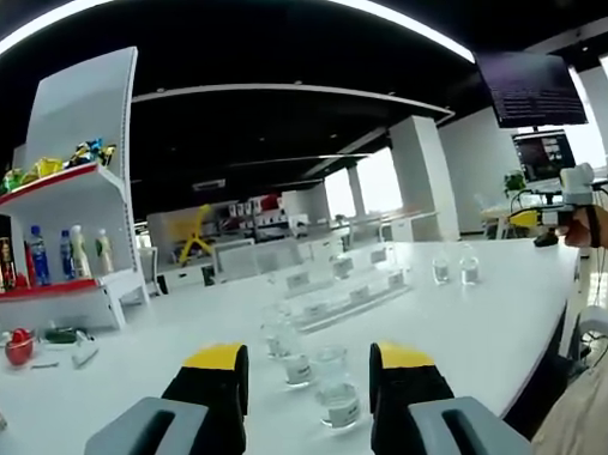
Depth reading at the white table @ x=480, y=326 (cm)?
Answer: Looks like 31 cm.
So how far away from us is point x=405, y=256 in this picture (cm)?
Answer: It's about 97 cm away.
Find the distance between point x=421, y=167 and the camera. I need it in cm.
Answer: The camera is 424 cm from point x=421, y=167.
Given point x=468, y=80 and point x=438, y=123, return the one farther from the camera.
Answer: Probably point x=438, y=123.
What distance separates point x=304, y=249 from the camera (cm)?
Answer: Depth: 279 cm.
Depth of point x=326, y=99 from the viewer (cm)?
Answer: 354 cm.
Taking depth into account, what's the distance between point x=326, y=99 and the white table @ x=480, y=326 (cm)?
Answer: Approximately 386 cm.
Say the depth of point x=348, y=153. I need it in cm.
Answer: Roughly 555 cm.
